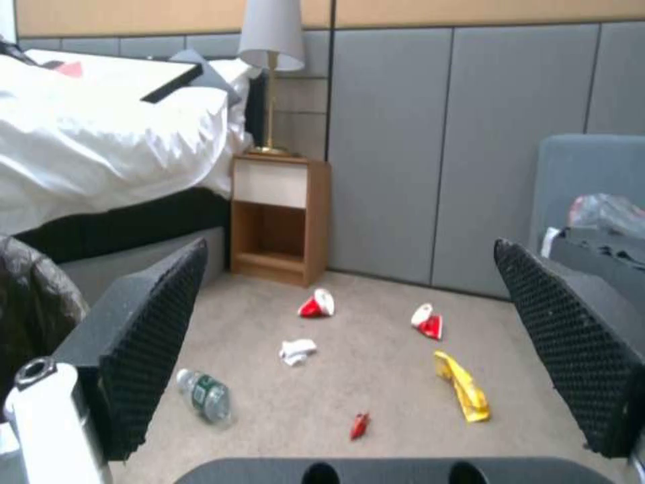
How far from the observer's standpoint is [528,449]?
2.271 ft

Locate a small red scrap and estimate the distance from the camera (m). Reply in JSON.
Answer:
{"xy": [359, 425], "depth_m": 0.709}

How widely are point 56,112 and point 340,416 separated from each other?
846mm

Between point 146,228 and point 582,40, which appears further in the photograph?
point 582,40

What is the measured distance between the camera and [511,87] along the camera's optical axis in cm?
142.1

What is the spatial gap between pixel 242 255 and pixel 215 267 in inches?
6.94

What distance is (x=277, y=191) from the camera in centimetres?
150.1

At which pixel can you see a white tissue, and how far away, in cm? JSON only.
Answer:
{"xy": [296, 351], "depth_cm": 98.5}

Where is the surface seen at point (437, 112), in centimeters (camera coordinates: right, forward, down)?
(54.1, 153.9, -45.7)

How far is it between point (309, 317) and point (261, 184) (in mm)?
553

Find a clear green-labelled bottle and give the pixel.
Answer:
[205, 397]

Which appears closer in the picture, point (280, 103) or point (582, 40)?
point (582, 40)

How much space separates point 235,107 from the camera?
1549 millimetres

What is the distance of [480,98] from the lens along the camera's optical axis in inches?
57.79

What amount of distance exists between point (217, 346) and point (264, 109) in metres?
1.092

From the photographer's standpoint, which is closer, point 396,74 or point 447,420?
point 447,420

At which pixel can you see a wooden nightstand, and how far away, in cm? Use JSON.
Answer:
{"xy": [279, 221], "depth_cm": 185.3}

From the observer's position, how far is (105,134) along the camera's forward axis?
0.856 m

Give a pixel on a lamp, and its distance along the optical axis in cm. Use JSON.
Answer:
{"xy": [272, 73], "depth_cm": 159.7}

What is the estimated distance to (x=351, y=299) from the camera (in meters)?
1.452

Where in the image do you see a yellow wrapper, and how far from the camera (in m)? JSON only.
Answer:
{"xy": [463, 396], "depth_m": 0.793}

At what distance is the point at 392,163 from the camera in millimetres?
1646

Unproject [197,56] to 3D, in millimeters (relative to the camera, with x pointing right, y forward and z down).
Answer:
(-602, 1569, -668)
